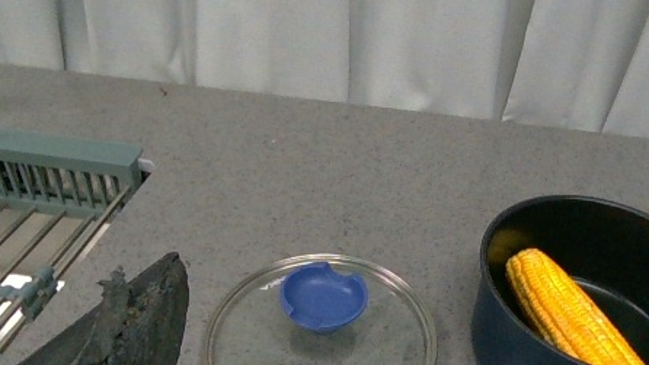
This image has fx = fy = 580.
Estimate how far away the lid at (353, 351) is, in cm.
41.2
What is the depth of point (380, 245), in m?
0.521
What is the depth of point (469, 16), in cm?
65.1
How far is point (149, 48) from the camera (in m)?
0.743
